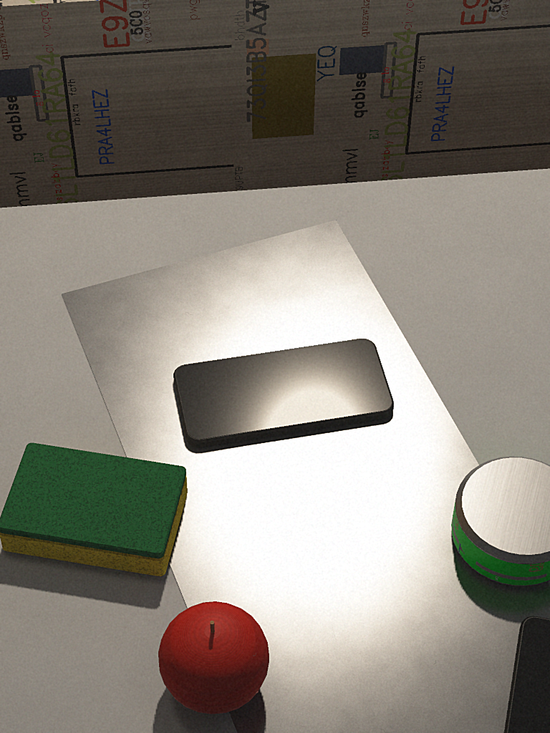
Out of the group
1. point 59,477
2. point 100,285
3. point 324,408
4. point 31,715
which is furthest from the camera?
point 100,285

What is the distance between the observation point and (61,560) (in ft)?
3.266

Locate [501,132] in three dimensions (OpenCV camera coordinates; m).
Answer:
(0.203, -0.209, 1.350)

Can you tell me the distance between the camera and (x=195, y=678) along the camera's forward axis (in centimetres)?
88.3

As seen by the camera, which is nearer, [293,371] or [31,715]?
[31,715]

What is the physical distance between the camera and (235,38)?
4.060ft

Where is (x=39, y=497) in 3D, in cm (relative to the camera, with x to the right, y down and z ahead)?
(-15.6, 8.6, 99.3)

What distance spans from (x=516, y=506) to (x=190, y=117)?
49.5 centimetres

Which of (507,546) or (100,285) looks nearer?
(507,546)

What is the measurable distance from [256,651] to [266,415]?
8.52 inches

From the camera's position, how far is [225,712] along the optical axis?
90.4 centimetres

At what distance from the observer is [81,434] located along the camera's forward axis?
1063 millimetres

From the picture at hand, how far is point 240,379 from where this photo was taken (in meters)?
1.085

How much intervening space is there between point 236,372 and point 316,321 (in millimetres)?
82

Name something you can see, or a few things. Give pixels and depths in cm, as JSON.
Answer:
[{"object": "sponge", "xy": [94, 509], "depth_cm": 98.7}]

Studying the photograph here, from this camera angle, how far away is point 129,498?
0.993m

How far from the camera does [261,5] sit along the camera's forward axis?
1.215 metres

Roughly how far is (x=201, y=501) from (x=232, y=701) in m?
0.173
